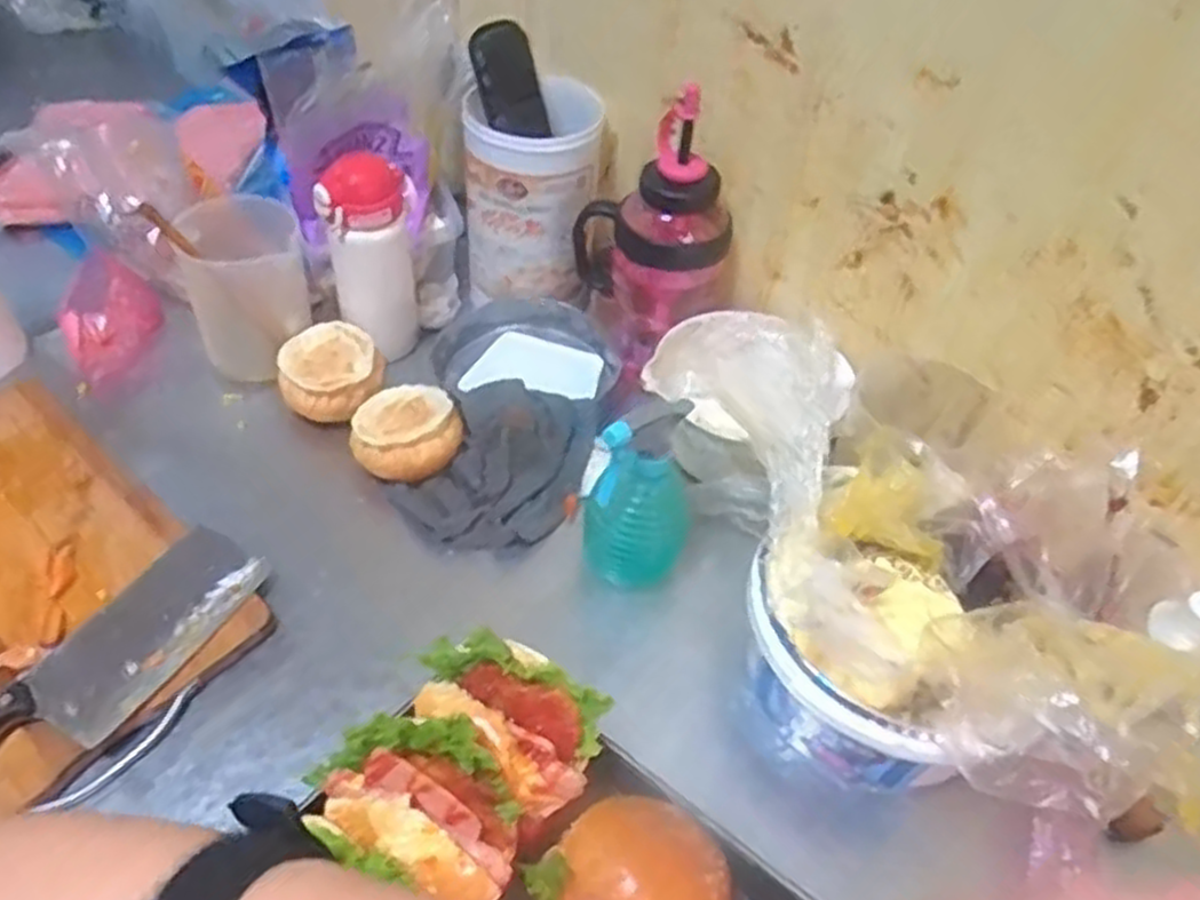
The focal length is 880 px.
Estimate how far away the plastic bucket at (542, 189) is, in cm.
85.9
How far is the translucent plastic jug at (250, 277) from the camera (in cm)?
84.0
